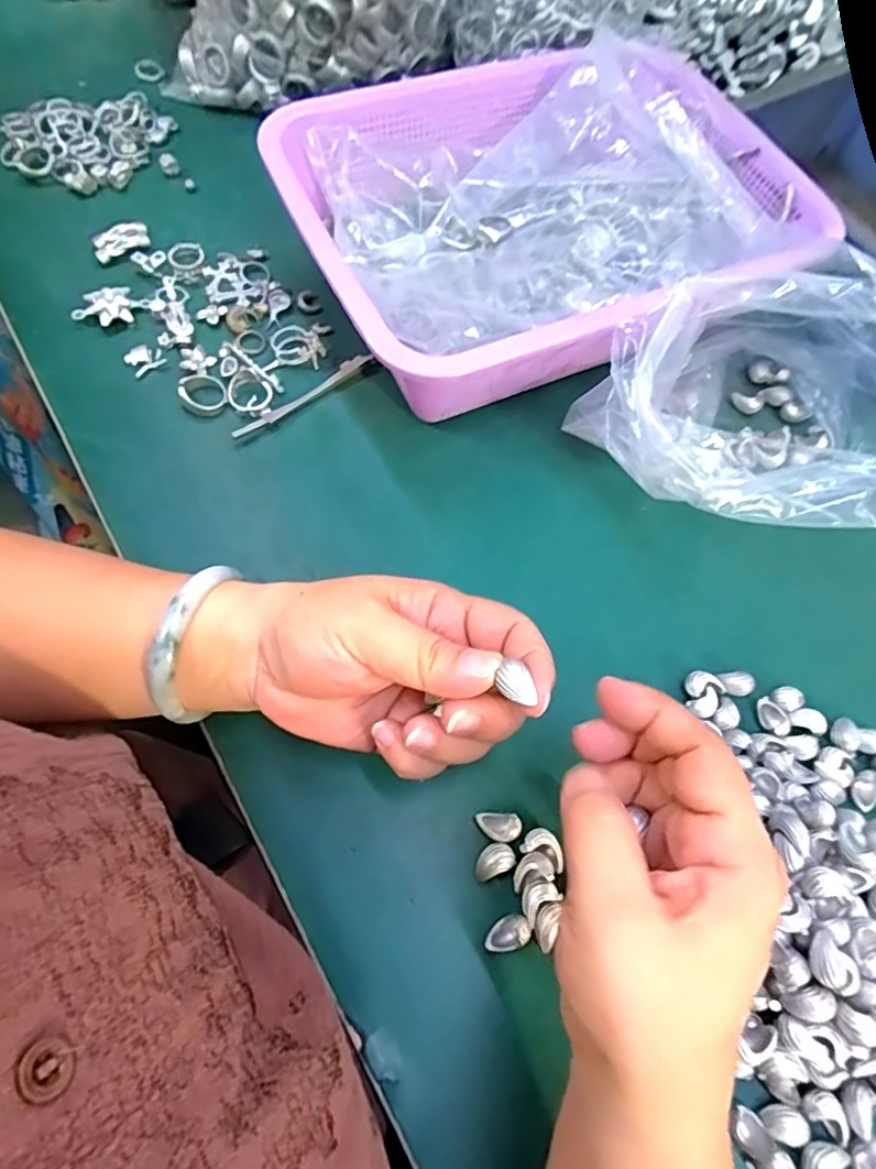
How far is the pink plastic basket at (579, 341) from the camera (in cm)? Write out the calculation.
Endpoints: (333, 296), (725, 96)
Real size: about 27.9 cm
Size in the image = sqrt((725 - 333)^2 + (296 - 96)^2) = 440 px
Focal length: about 610 px
Distance = focal length * real size / size in the image = 610 * 27.9 / 440 = 38.7 cm
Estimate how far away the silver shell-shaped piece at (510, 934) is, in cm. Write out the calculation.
Endpoints: (485, 938), (531, 938)
Real size: about 2.0 cm
Size in the image = 531 - 485 = 46 px
Distance = focal length * real size / size in the image = 610 * 2.0 / 46 = 26.5 cm
